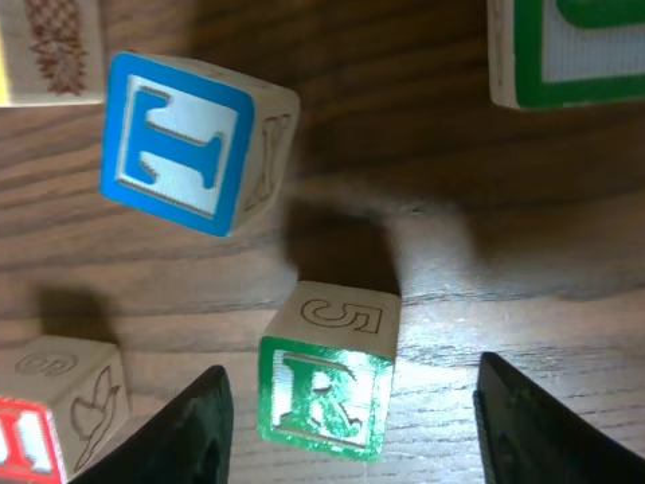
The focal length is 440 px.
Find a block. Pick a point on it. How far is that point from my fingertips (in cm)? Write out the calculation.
Where the fingertips would meet: pixel (342, 400), depth ≈ 9.5 cm
Block: pixel (200, 120), depth ≈ 8.3 cm
Ahead = object depth - fingertip depth = 8.3 - 9.5 = -1.2 cm
Right of the fingertips ≈ -2.7 cm
Down from the fingertips ≈ -5.8 cm
Total distance = √(ahead² + right² + down²) = √((-1.2)² + (-2.7)² + (-5.8)²) = 6.5 cm
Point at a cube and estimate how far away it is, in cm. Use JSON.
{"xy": [45, 410], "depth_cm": 11.7}
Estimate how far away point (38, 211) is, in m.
0.133
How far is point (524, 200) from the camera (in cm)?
10.6
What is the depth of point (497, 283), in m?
0.114
